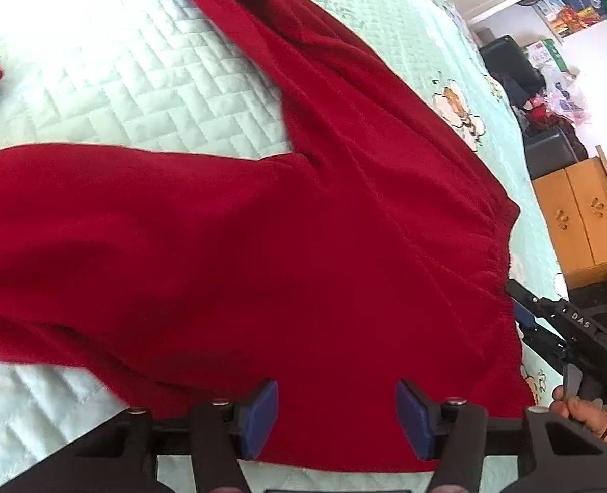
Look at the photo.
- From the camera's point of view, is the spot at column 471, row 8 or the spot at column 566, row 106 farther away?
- the spot at column 471, row 8
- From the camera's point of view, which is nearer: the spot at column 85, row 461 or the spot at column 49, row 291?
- the spot at column 85, row 461
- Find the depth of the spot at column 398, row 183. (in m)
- about 0.278 meters
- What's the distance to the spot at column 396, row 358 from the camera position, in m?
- about 0.201 meters
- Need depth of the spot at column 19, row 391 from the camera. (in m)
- about 0.103 meters
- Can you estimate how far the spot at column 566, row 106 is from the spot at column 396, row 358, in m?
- about 2.041 meters
